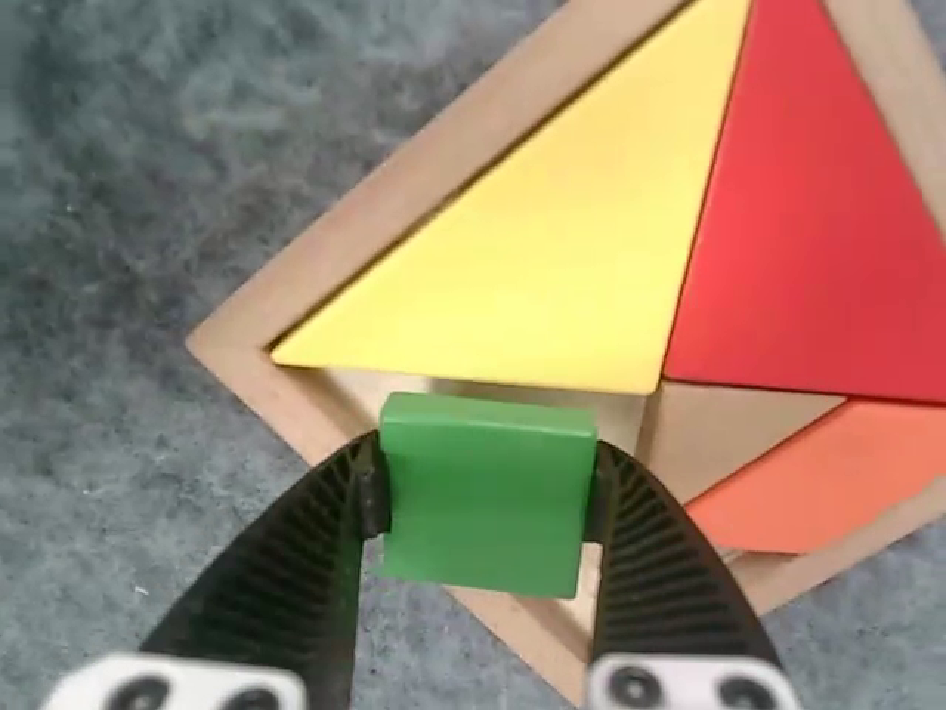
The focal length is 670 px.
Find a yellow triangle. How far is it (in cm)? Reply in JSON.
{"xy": [569, 265], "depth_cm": 11.6}
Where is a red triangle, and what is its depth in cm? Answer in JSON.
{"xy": [806, 222], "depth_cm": 11.4}
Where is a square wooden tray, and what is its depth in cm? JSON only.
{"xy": [256, 318], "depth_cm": 12.0}
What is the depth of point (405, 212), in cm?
11.2
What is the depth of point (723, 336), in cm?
12.2
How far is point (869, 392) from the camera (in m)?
0.13
